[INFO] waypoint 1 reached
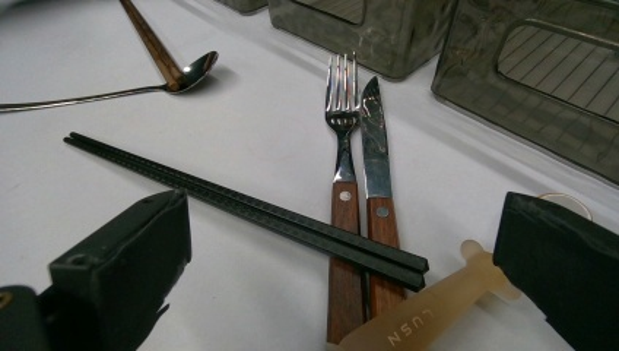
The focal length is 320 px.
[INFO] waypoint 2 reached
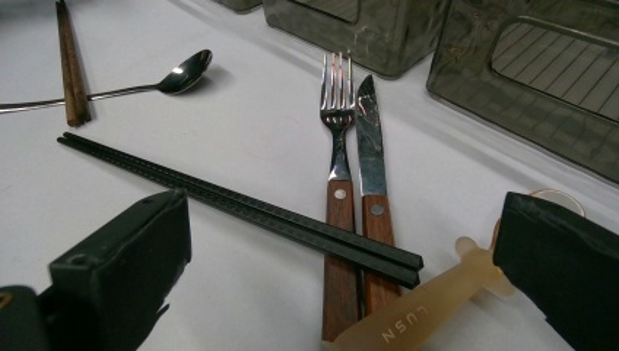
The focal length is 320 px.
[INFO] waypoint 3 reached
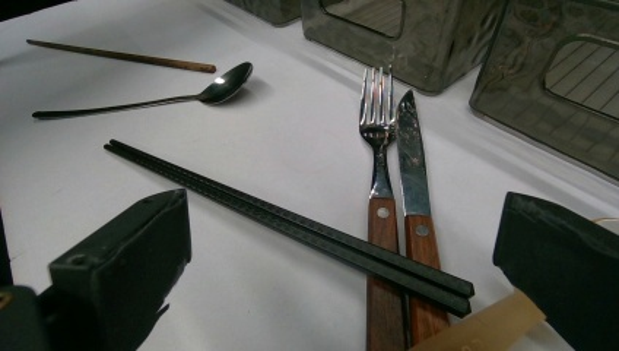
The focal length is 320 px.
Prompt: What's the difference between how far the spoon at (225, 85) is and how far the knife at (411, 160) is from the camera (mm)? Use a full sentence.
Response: The depth gap between the knife at (411, 160) and the farther spoon at (225, 85) is 58 mm.

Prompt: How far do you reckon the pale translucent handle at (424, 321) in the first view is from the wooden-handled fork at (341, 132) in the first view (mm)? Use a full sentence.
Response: The vector from the pale translucent handle at (424, 321) in the first view to the wooden-handled fork at (341, 132) in the first view has a length of 119 mm.

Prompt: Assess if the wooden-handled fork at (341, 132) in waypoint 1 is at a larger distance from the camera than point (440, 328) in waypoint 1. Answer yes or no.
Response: Yes

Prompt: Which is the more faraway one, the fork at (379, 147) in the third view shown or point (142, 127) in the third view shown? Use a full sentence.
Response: Depth comparison of the fork at (379, 147) in the third view shown and point (142, 127) in the third view shown: the farther is point (142, 127) in the third view shown.

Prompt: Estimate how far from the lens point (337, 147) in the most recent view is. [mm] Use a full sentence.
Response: From the look of it, point (337, 147) in the most recent view is 200 mm from the camera.

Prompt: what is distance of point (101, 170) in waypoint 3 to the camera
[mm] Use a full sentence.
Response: Point (101, 170) in waypoint 3 appears at a camera distance of 209 mm.

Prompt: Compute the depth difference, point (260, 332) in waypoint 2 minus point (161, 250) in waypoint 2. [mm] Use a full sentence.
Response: The distance from the camera to point (260, 332) in waypoint 2 exceeds that to point (161, 250) in waypoint 2 by 56 mm.

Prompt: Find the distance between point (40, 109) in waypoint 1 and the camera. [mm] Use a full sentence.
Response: The depth of point (40, 109) in waypoint 1 is 244 mm.

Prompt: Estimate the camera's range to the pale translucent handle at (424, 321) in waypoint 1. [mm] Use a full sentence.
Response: The z-distance from the camera to the pale translucent handle at (424, 321) in waypoint 1 is 105 mm.

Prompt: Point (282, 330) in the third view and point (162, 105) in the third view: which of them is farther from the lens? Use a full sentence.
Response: From the camera's viewpoint, the farther of point (282, 330) in the third view and point (162, 105) in the third view is point (162, 105) in the third view.

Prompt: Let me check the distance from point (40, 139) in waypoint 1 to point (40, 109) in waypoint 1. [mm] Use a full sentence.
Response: The real-world distance between point (40, 139) in waypoint 1 and point (40, 109) in waypoint 1 is approximately 41 mm.

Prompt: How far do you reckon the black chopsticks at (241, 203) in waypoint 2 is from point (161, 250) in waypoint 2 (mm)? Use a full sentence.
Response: Measured in 3D, the distance from the black chopsticks at (241, 203) in waypoint 2 to point (161, 250) in waypoint 2 is 86 mm.

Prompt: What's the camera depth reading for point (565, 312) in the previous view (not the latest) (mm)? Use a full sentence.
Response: Point (565, 312) in the previous view (not the latest) appears at a camera distance of 66 mm.

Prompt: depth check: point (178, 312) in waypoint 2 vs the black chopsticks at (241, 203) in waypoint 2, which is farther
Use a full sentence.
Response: From the camera's viewpoint, the farther of point (178, 312) in waypoint 2 and the black chopsticks at (241, 203) in waypoint 2 is the black chopsticks at (241, 203) in waypoint 2.

